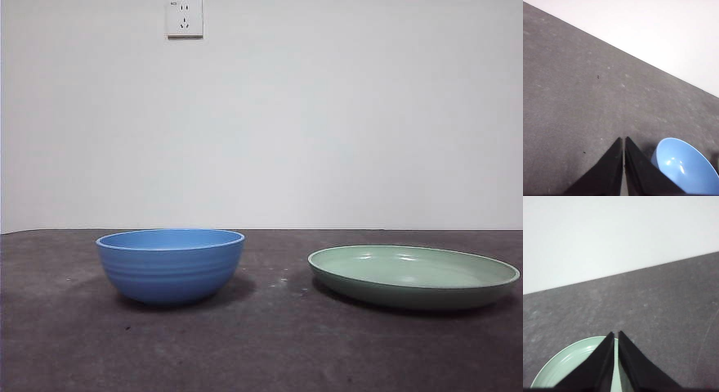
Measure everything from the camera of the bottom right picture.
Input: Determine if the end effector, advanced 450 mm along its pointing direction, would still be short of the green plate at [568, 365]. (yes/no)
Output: no
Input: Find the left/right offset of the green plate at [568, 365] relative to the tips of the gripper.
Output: 0.097 m left
